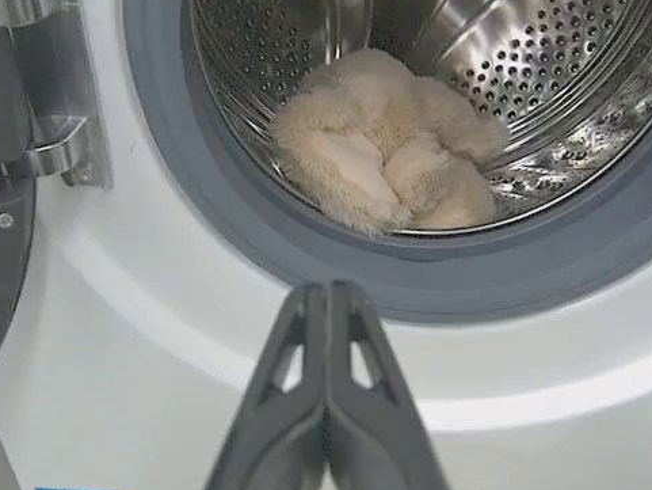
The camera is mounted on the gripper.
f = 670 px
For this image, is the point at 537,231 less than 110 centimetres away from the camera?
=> yes
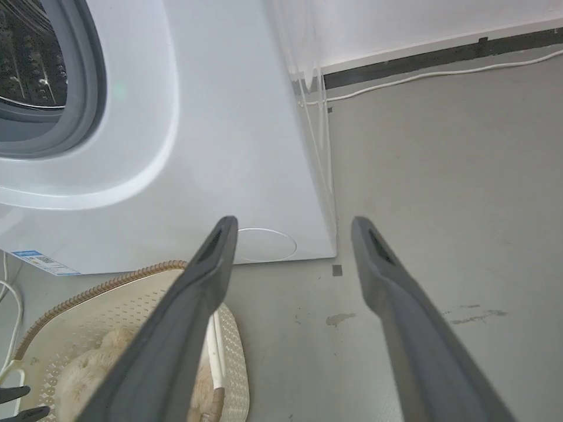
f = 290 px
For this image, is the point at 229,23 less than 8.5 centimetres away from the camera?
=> no
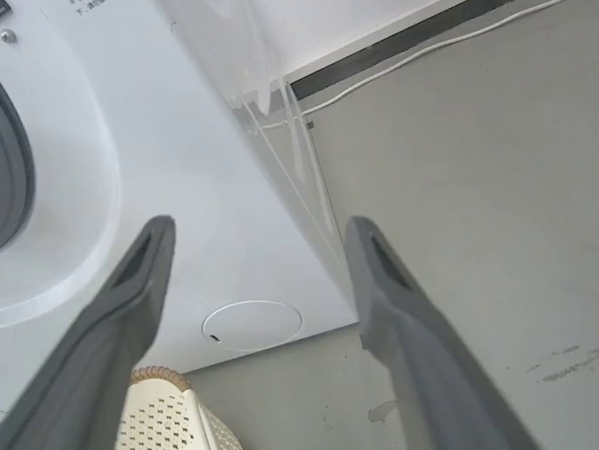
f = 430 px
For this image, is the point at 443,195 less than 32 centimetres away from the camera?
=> no
